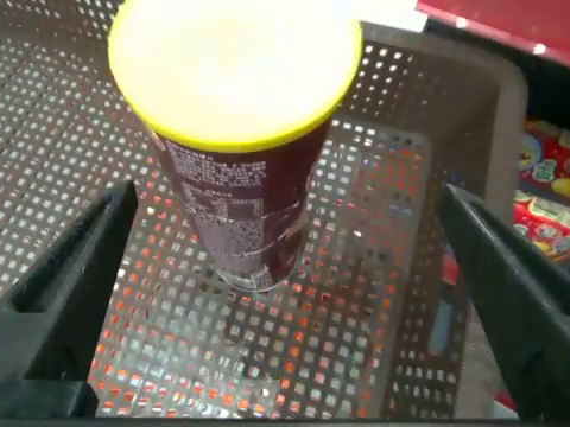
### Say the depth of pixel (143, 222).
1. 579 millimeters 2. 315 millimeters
2.

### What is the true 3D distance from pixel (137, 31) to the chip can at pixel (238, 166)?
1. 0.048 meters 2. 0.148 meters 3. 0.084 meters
1.

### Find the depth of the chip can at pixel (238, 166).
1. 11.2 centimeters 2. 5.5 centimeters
1.

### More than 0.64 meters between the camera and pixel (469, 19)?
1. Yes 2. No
2.

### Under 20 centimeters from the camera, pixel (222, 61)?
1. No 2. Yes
2.

